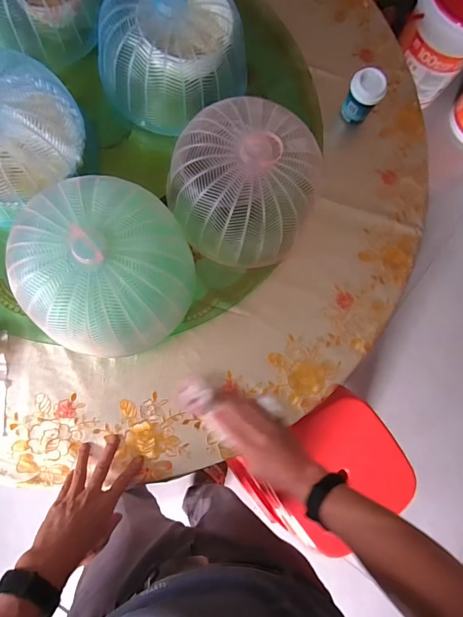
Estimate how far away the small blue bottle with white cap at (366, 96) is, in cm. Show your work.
Edge pixels: (375, 67), (354, 124)
Actual size ~ 10.4 cm
Size in pixels = sqrt((375 - 354)**2 + (124 - 67)**2) = 61 px
Focal length ~ 370 px
Depth = focal length * actual size / size in pixels = 370 * 10.4 / 61 = 63.1 cm
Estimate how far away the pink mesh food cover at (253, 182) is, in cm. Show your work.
Edge pixels: (244, 95), (244, 268)
Actual size ~ 26.0 cm
Size in pixels = 268 - 95 = 173 px
Depth = focal length * actual size / size in pixels = 370 * 26.0 / 173 = 55.6 cm
